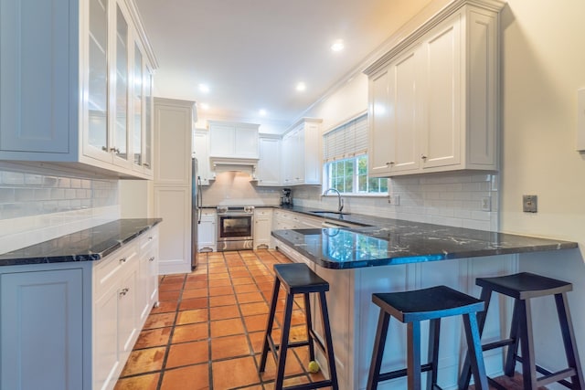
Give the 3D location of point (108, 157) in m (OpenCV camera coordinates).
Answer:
(-1.14, -0.23, 1.62)

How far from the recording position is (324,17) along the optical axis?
2.55m

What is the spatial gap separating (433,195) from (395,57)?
50.9 inches

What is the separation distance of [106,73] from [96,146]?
49cm

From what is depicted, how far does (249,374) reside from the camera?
66.7 inches

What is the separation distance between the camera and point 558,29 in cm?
157

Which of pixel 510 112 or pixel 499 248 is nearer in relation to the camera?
pixel 499 248

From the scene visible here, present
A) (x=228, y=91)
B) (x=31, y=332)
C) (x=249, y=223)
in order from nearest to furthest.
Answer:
(x=31, y=332) < (x=228, y=91) < (x=249, y=223)

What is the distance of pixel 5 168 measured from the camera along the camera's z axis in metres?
1.30

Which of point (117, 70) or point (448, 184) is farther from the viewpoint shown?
point (448, 184)

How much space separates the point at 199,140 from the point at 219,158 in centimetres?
60

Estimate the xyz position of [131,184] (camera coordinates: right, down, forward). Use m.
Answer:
(-2.08, -0.14, 3.37)

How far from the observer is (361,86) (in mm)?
3455

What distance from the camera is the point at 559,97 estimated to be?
1552 mm

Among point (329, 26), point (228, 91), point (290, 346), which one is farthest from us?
point (228, 91)

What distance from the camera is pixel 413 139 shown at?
2.17m

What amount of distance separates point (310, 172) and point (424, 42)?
9.11ft

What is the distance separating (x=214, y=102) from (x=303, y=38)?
8.61 feet

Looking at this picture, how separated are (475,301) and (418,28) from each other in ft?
6.60

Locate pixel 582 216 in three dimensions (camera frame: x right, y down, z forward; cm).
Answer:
(162, 12, 146)

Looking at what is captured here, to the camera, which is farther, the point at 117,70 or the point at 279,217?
the point at 279,217

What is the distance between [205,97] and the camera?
468 centimetres

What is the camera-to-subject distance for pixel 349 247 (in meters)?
1.35
